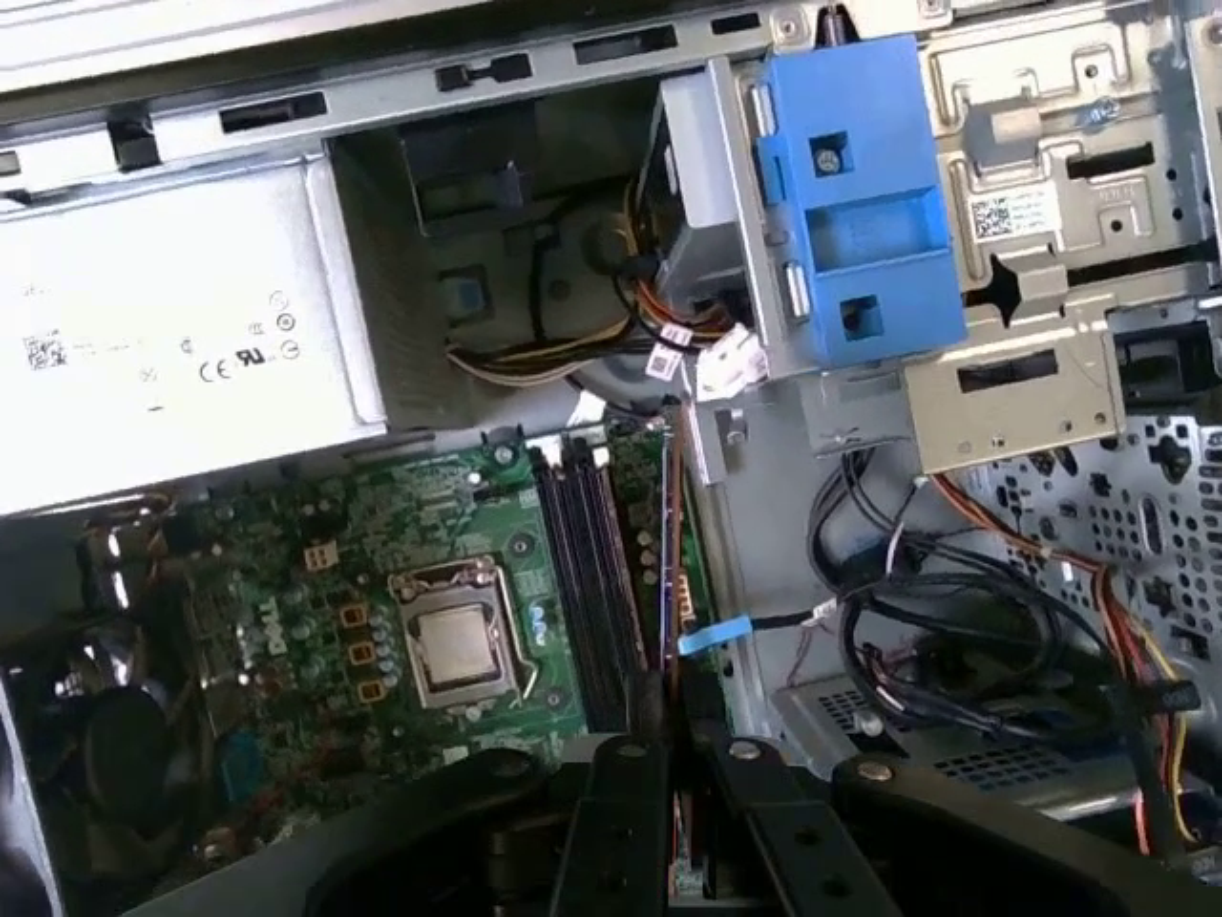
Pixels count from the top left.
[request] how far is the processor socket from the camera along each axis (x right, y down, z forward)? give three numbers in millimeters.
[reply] -68, 85, 350
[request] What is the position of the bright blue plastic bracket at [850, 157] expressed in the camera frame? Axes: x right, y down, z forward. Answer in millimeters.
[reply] 63, -81, 197
